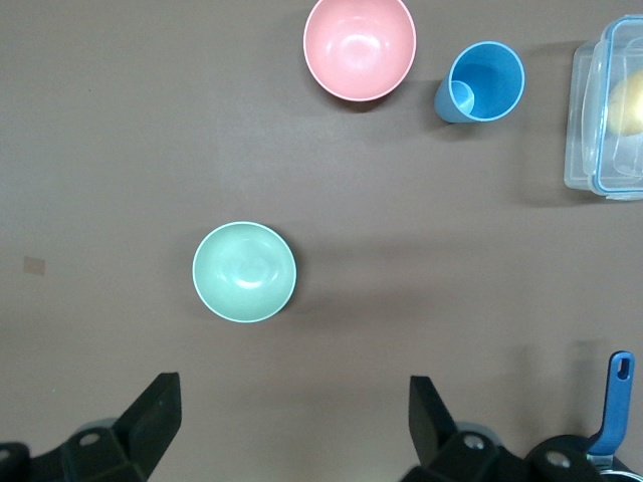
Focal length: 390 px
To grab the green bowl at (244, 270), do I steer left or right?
Left.
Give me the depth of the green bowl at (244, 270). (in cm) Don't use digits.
Fifty-five centimetres.
